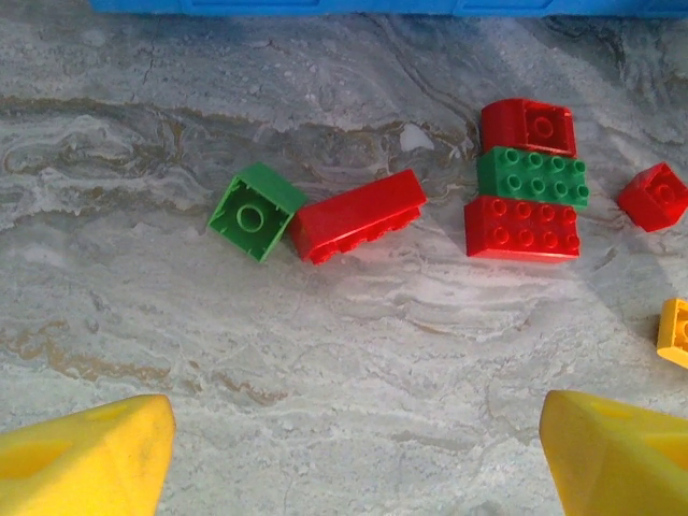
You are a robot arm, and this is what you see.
If the green slab located at [533, 177] started tipping sideways toward the green cube located at [256, 210], which side of the green slab located at [533, 177], left or right as the camera sees it, would need a brace? Answer: Left
If the green cube located at [256, 210] were stacked directly on top of the red slab located at [522, 226], which way would the green cube located at [256, 210] have to shift sideways in the image: left or right? Answer: Right
Would it be a mistake to describe the small red cube located at [654, 196] as being to the right of the long red brick located at [358, 215] in this photo? Answer: No
Which way should the red slab located at [522, 226] be pushed to move it toward the nearest side edge of the photo, left or right? Answer: Right
From the camera's view, does the small red cube located at [654, 196] add to the count of things on the gripper's left side? Answer: No
Does the long red brick located at [358, 215] sit sideways between the green slab located at [533, 177] and the image's right edge? Answer: No
